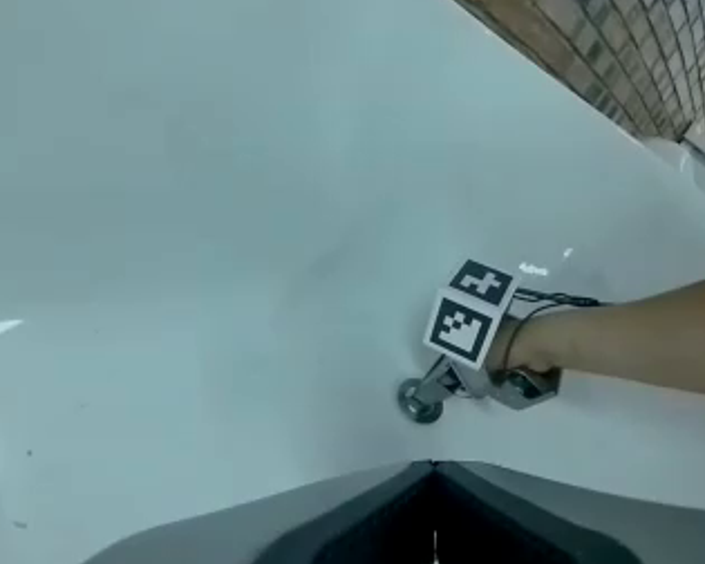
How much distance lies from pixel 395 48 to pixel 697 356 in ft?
1.320

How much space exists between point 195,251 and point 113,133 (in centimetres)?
14.2

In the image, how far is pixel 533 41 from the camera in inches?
16.47

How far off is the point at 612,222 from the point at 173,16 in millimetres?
560

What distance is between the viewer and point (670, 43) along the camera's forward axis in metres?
0.489

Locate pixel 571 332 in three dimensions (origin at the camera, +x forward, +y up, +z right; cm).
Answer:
(26.4, -4.7, 19.7)

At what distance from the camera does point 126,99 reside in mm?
246

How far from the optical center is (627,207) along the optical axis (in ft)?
1.229

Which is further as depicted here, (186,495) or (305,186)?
(305,186)

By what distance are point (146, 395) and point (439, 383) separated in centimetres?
30.8

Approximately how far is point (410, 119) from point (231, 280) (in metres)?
0.280

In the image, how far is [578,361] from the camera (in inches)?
10.30

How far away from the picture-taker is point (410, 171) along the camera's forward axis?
41.5cm

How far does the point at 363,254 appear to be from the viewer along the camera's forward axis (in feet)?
1.490

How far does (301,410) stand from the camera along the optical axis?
0.371 metres

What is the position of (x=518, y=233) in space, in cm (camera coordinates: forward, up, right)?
(46.9, 7.4, 24.9)

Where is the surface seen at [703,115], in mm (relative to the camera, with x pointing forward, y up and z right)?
(827, 693, 1372)

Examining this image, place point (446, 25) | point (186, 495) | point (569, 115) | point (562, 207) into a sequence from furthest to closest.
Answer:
point (562, 207) > point (569, 115) > point (446, 25) > point (186, 495)

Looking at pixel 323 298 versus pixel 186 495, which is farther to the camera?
pixel 323 298

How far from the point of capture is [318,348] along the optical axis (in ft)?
1.387

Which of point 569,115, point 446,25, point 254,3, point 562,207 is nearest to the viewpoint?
point 254,3

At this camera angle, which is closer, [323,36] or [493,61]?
[323,36]

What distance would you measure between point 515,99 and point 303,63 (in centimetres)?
28.0
